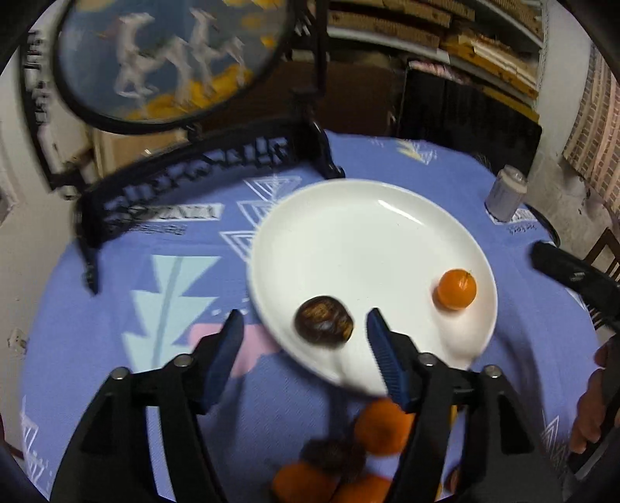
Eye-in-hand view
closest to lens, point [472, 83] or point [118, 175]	Point [118, 175]
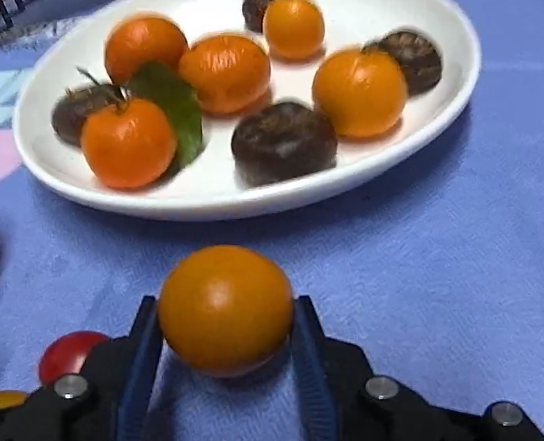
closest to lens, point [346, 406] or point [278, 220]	Point [346, 406]
